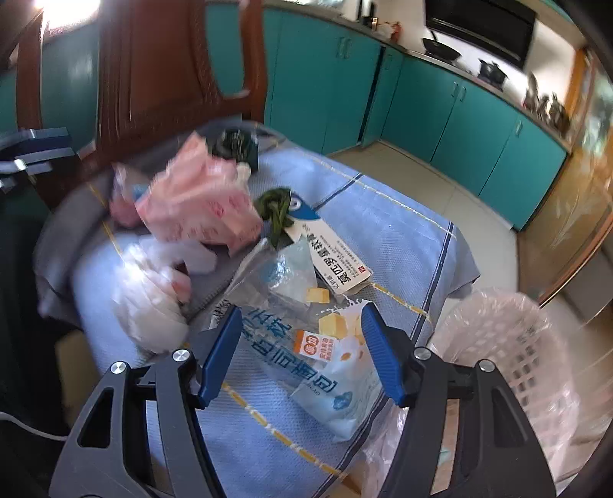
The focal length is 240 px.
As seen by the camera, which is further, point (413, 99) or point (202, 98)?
point (413, 99)

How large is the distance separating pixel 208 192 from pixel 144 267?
0.070m

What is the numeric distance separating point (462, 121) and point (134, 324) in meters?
1.741

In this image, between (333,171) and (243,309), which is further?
(333,171)

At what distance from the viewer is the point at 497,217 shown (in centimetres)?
124.2

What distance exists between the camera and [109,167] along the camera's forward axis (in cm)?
21.8

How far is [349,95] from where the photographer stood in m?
1.012

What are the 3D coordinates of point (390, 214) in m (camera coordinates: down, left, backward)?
(-0.046, -0.118, -0.304)

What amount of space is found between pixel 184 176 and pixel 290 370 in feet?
0.453

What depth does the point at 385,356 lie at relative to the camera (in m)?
0.081

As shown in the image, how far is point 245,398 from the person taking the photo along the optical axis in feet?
0.455

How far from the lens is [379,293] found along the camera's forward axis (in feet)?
0.705

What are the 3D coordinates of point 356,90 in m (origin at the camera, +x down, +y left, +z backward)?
(-0.829, -0.276, -1.013)

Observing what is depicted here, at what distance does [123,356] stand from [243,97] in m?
0.412

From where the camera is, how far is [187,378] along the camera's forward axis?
6.5cm

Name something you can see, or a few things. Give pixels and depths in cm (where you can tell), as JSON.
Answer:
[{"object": "pink plastic bag", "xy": [199, 199]}, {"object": "lined white basket", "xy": [509, 356]}, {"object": "white plastic bag", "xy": [153, 302], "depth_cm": 12.3}, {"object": "clear bread bag", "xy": [307, 352]}]

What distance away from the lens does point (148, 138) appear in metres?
0.248

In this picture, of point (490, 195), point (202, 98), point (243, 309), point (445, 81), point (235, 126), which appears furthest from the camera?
point (490, 195)
